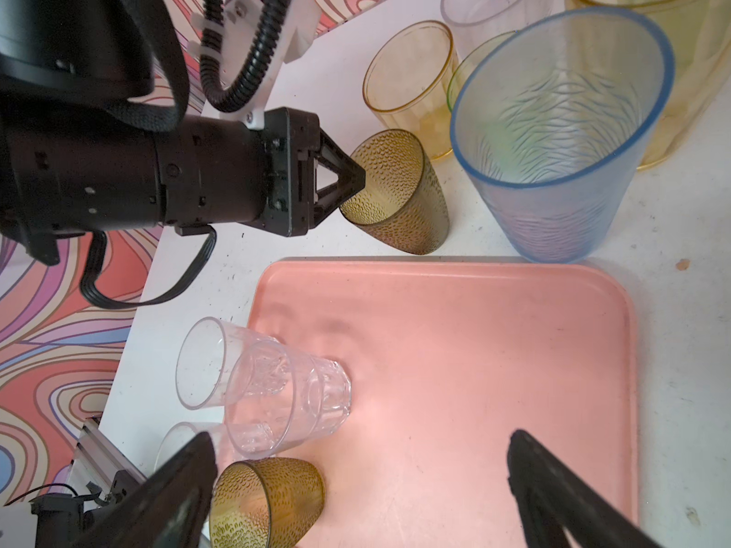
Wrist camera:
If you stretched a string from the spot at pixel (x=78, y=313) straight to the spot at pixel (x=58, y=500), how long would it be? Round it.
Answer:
35 cm.
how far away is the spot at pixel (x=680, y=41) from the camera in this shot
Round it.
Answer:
14 cm.
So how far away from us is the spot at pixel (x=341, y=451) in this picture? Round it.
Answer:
30 cm.
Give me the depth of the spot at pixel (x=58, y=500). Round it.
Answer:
37 cm.
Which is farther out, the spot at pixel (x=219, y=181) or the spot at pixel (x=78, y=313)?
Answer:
The spot at pixel (x=78, y=313).
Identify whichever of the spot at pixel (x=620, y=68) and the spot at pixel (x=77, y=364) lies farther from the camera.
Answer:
The spot at pixel (x=77, y=364).
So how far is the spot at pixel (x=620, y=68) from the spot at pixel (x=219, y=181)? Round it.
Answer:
20 cm.
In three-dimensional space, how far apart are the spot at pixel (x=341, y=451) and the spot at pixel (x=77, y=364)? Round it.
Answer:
62 cm.
